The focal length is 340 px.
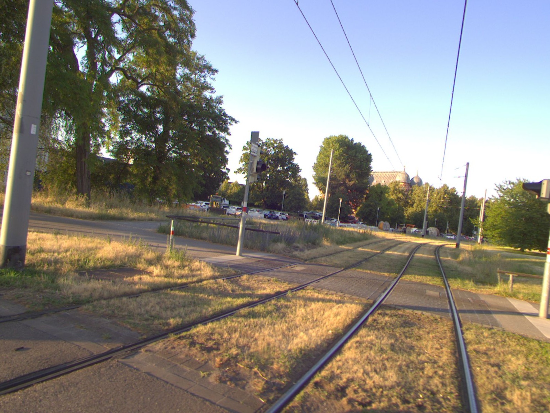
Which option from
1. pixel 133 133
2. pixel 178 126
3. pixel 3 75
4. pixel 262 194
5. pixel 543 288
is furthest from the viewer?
pixel 262 194

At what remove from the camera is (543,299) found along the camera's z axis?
29.4ft

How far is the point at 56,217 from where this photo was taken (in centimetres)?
1389

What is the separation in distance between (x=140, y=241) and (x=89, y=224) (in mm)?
3687

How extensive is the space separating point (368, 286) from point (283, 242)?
598 centimetres

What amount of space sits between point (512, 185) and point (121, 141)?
150 feet

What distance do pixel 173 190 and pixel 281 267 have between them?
17.7 m

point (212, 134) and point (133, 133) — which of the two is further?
point (212, 134)

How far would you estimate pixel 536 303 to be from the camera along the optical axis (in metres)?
8.74

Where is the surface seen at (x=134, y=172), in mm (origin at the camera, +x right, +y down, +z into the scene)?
(-11822, -2733, 29243)

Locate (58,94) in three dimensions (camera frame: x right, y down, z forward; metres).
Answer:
(-8.62, -4.28, 14.12)

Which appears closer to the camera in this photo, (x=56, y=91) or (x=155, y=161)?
(x=56, y=91)

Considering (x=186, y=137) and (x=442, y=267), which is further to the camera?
(x=186, y=137)

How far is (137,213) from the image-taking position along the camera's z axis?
60.7ft

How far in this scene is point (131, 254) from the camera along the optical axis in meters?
7.86

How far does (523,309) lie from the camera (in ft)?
25.3

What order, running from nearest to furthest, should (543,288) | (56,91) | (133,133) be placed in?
(543,288) → (56,91) → (133,133)

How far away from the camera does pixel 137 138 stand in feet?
79.5

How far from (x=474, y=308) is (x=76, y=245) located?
8994mm

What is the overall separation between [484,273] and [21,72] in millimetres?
15737

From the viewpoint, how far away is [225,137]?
94.8ft

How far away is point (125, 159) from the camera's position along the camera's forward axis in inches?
1112

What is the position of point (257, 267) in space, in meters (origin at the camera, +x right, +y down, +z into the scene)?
(-0.45, 1.57, 9.10)
